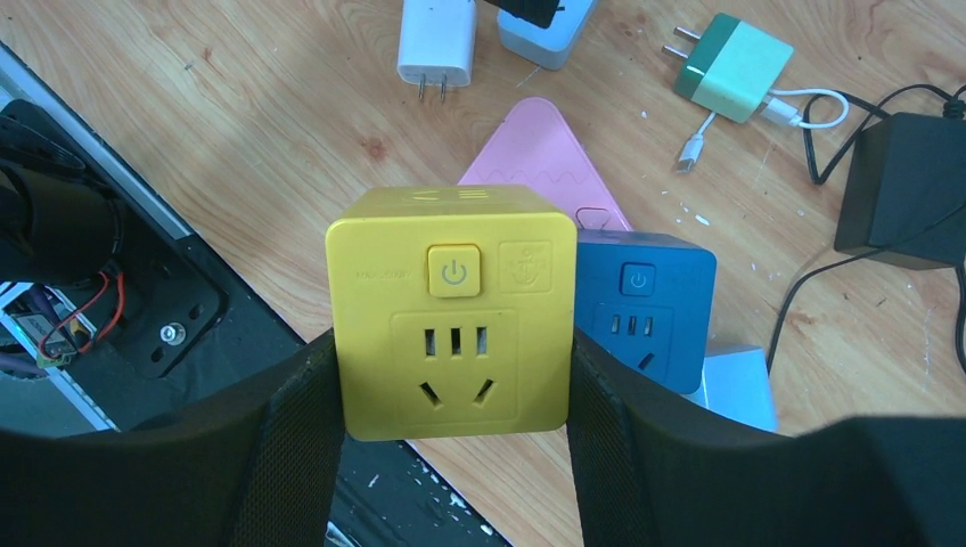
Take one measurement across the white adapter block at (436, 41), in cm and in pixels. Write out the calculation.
Real size ≈ 4.2 cm
Edges: (400, 40), (474, 43)
Size in pixels = sqrt((474 - 400)^2 + (43 - 40)^2) = 74 px
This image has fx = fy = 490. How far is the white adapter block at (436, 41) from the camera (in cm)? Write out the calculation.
Distance = focal length * real size / size in pixels = 490 * 4.2 / 74 = 27.8 cm
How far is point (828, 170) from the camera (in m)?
0.273
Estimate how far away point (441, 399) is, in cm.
12.4
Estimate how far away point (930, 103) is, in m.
0.272
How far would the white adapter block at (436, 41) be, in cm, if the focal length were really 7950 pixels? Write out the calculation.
Distance = focal length * real size / size in pixels = 7950 * 4.2 / 74 = 451.2 cm
